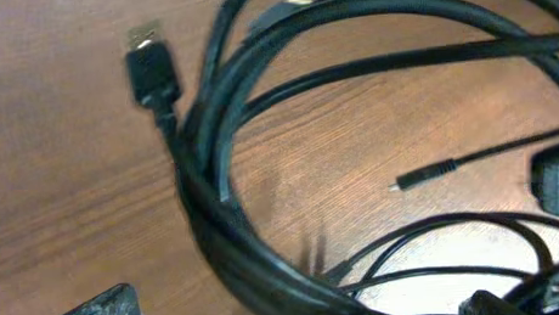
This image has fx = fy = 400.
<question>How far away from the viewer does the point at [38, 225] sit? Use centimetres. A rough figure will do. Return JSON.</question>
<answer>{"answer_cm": 29}</answer>
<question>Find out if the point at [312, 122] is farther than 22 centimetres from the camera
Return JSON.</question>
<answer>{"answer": true}</answer>
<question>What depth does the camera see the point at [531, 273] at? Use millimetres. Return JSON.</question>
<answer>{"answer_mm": 350}</answer>
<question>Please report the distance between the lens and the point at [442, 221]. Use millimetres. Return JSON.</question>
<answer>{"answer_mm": 358}</answer>
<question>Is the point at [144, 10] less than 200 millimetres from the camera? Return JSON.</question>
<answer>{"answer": false}</answer>
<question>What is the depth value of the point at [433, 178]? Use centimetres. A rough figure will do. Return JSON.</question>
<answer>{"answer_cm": 38}</answer>
